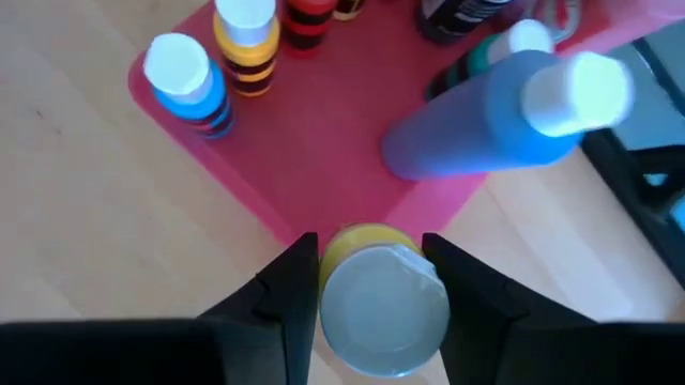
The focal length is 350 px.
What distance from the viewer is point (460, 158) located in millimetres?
174

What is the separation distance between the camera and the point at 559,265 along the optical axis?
1.006ft

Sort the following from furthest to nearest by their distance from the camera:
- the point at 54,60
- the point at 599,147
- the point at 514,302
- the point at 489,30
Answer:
the point at 599,147 → the point at 489,30 → the point at 54,60 → the point at 514,302

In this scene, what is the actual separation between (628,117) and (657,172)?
0.06 metres

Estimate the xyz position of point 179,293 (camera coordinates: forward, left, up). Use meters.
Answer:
(0.241, 0.112, -0.072)

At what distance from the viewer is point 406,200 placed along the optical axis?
0.910ft

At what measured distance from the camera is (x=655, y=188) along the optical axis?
0.993 feet

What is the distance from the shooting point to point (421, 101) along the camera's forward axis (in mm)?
283

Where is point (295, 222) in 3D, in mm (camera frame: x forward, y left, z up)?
(259, 33, -25)

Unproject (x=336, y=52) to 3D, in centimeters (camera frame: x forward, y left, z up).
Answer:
(26.9, 0.3, 10.6)

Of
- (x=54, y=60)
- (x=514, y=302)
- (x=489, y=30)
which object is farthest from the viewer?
(x=489, y=30)

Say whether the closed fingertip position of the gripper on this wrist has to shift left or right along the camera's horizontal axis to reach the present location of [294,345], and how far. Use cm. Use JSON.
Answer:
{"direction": "left", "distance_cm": 2.0}

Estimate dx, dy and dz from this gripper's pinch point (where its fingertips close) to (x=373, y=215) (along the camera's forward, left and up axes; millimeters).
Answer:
(162, -14, -1)

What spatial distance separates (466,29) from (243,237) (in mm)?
222

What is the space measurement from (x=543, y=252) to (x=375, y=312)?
29.2 cm

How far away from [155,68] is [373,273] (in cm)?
13.4

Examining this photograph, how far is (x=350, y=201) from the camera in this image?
268 millimetres

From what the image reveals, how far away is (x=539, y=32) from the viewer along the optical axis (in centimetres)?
18.8

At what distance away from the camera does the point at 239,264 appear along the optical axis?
25.0 cm

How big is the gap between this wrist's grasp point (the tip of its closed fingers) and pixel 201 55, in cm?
11.3

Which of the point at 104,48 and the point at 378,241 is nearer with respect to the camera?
the point at 378,241

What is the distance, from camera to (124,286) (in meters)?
0.23

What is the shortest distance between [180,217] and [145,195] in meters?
0.03

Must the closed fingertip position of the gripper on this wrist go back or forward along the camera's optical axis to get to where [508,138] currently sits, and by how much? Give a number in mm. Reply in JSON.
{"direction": "forward", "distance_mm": 32}

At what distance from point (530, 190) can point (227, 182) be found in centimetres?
25.3

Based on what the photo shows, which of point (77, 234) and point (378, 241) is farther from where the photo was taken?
point (77, 234)

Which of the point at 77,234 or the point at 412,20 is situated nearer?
the point at 77,234
